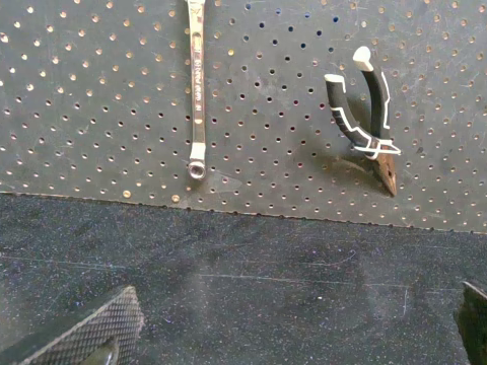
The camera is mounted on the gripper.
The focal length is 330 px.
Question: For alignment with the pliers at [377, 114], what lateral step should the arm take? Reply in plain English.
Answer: Centering the tool tip on the pliers at [377, 114] calls for a sideways translation of 6.6 centimetres to the right.

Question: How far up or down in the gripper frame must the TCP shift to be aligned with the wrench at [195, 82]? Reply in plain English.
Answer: In the end effector frame, the vertical misalignment between the approach axis and the wrench at [195, 82] is 2.2 centimetres up.

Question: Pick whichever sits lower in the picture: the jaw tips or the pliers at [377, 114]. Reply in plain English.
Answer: In the picture, the jaw tips appear lower than the pliers at [377, 114].

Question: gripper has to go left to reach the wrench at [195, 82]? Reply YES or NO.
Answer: YES

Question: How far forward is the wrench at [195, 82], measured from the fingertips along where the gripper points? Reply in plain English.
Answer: The remaining forward travel before the fingers are even with the wrench at [195, 82] is 23.5 centimetres.

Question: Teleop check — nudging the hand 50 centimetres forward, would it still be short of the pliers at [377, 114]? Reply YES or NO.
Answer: NO

